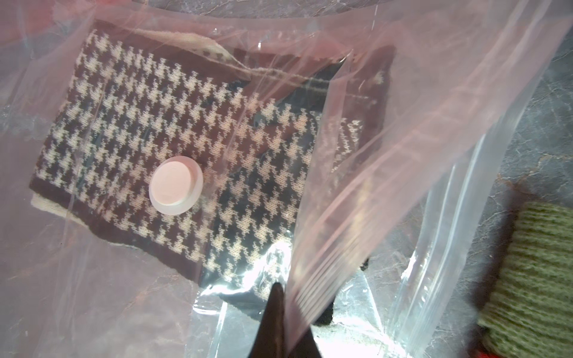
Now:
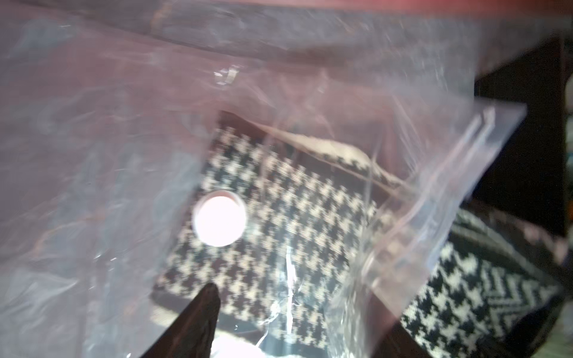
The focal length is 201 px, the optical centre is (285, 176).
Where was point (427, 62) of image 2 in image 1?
out of view
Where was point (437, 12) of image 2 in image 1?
out of view
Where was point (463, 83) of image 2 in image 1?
out of view
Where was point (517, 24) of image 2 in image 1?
out of view
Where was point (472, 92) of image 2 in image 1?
out of view
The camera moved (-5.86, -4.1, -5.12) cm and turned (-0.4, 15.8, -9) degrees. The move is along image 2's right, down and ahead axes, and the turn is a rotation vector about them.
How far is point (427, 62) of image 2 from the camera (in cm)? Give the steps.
Match in image 1: out of view, so can't triangulate
Depth: about 30.5 cm
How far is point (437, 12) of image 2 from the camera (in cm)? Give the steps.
Match in image 1: out of view, so can't triangulate
Depth: about 31.6 cm
